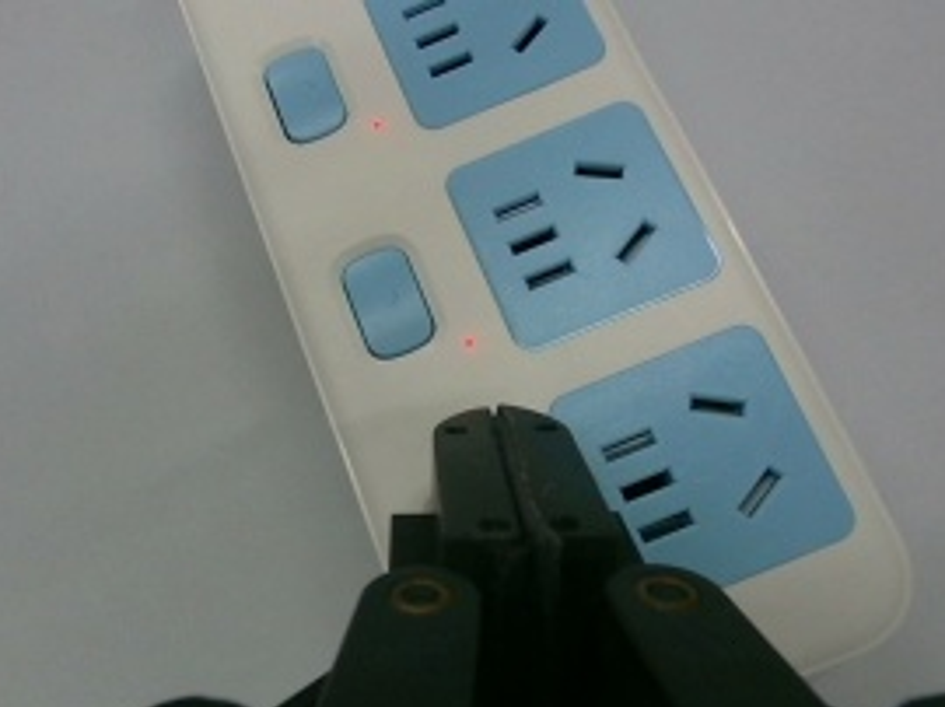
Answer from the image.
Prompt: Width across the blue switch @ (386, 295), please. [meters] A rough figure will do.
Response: 0.01 m.

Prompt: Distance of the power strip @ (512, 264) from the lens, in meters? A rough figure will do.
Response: 0.12 m.

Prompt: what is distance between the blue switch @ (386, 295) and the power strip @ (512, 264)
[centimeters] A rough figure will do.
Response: 2 cm.

